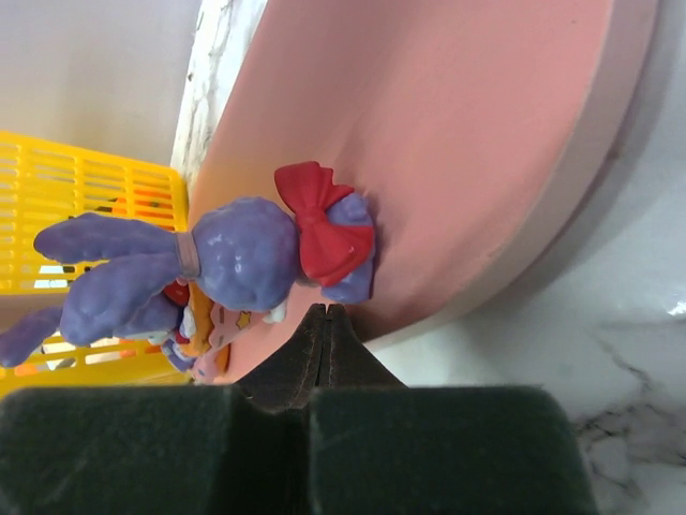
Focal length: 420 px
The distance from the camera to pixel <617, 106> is 8.2 cm.
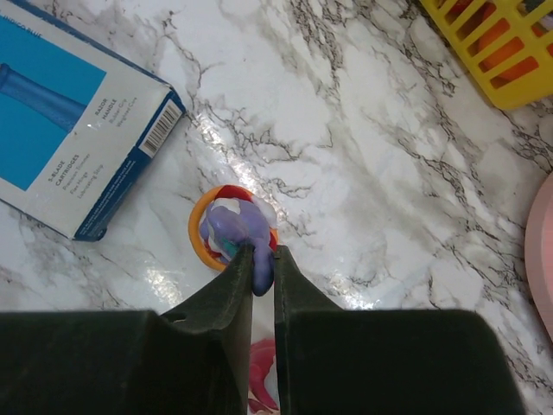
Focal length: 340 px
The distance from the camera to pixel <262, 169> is 24.5 cm.
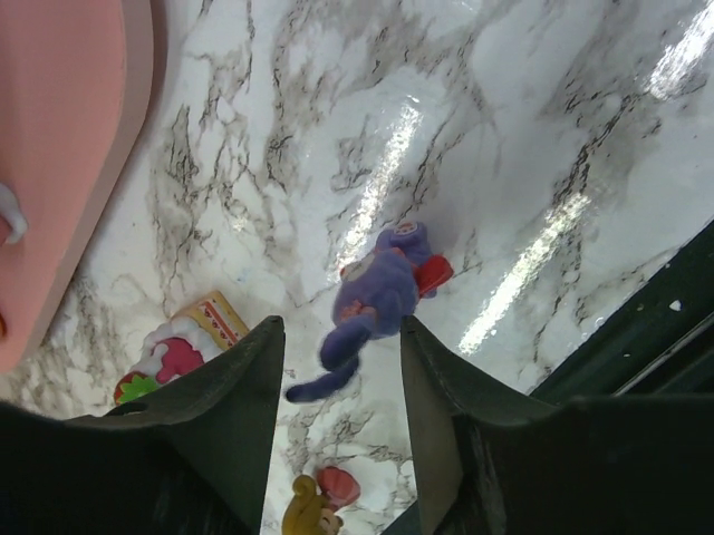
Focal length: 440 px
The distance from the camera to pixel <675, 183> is 14.9 cm.
